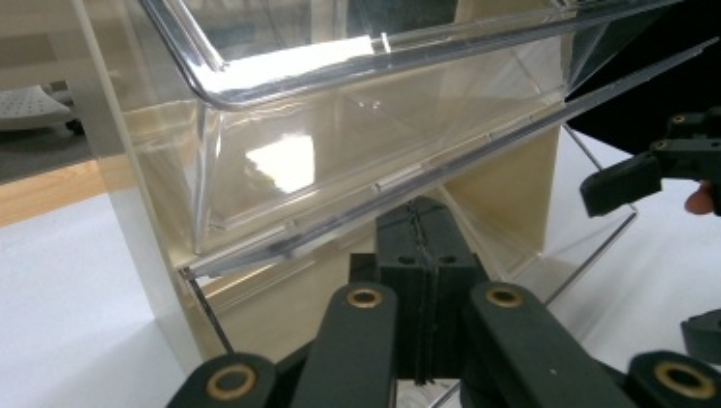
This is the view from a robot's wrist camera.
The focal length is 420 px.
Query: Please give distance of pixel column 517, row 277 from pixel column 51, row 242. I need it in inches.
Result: 14.0in
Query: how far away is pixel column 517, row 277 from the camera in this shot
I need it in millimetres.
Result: 322mm
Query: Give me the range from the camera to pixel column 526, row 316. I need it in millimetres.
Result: 65mm
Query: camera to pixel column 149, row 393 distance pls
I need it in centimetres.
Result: 23.4cm
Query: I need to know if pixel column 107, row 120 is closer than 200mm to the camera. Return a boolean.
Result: True
